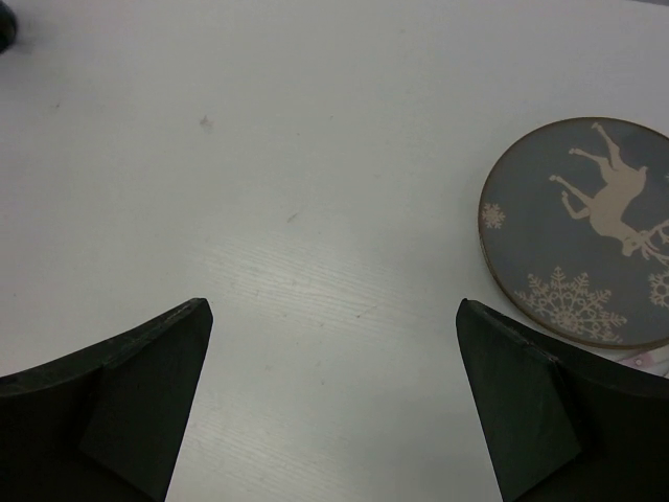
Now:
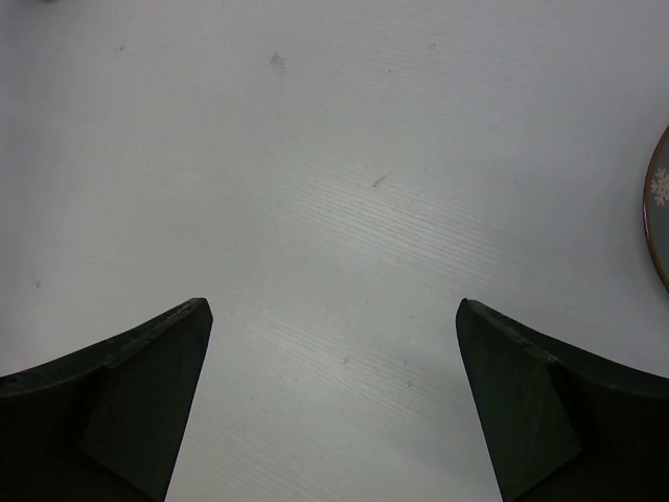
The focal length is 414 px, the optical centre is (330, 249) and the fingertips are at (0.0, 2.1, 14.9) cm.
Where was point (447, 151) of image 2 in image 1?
[344, 194]
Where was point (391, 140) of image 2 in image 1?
[300, 186]
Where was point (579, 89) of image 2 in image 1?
[433, 151]
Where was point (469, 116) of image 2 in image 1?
[359, 168]
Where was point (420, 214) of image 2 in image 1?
[326, 243]
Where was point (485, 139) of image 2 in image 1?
[372, 185]
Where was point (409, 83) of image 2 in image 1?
[312, 143]
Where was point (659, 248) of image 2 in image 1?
[494, 263]
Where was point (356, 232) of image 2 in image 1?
[273, 259]
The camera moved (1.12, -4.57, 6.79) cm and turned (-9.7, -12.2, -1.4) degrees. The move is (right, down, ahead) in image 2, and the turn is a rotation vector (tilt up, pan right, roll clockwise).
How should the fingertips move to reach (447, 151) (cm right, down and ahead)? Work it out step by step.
In image 1: (344, 194)
Lens distortion: small
With the camera's turn undone = (344, 194) rotated by (9.7, 12.2, 1.4) degrees = (439, 119)
Shift in y = 119 - 151 = -32 px
Pixels from centre = 119 - 249 = -130 px
Depth = (focal length × move down - pixels from centre × move ahead) / shift = (414 × (-4.57) - (-130) × 6.79) / (-32) = (-1891.98 - (-882.7)) / (-32) = -1009.28 / (-32) = 31.5 cm
Right of the camera = (x - centre x) × depth / focal length = (447 - 330) × 31.5 / 414 = 8.9 cm
Down from the camera = (y - centre y) × depth / focal length = (151 - 249) × 31.5 / 414 = -7.5 cm
Offset = (right, down, depth) - fingertips = (8.9, -7.5, 31.5) - (0.0, 2.1, 14.9) = (8.9, -9.6, 16.6) cm
Between the fingers? no
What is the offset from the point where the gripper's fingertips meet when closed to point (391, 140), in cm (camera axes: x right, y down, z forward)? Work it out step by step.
In image 1: (300, 186)
Lens distortion: small
With the camera's turn undone = (300, 186) rotated by (9.7, 12.2, 1.4) degrees = (392, 111)
Shift in y = 111 - 140 = -29 px
Pixels from centre = 111 - 249 = -138 px
Depth = (focal length × move down - pixels from centre × move ahead) / shift = (414 × (-4.57) - (-138) × 6.79) / (-29) = (-1891.98 - (-937.02)) / (-29) = -954.96 / (-29) = 32.9 cm
Right of the camera = (x - centre x) × depth / focal length = (391 - 330) × 32.9 / 414 = 4.8 cm
Down from the camera = (y - centre y) × depth / focal length = (140 - 249) × 32.9 / 414 = -8.7 cm
Offset = (right, down, depth) - fingertips = (4.8, -8.7, 32.9) - (0.0, 2.1, 14.9) = (4.8, -10.8, 18.0) cm
Between the fingers? no
